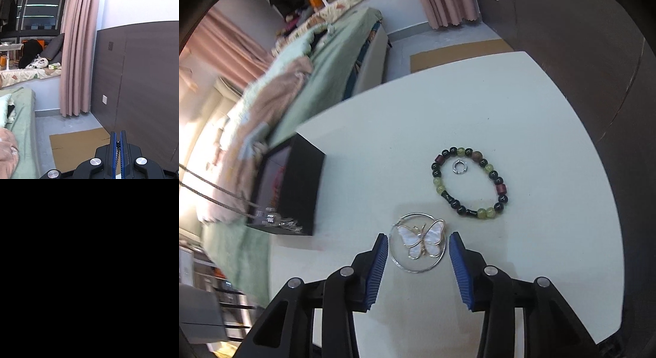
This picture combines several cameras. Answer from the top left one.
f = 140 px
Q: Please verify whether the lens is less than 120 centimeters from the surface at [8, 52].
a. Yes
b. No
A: b.
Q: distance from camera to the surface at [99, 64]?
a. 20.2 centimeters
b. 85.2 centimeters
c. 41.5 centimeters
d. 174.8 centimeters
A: d.
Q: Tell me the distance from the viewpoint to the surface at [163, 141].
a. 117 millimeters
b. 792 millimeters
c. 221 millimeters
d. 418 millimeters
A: b.
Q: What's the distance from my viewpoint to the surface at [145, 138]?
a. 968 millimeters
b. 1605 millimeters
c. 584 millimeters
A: a.
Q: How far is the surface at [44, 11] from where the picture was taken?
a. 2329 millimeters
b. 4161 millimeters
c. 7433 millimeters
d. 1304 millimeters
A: a.
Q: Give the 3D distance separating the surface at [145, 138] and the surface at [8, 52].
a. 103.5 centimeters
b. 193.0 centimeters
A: b.
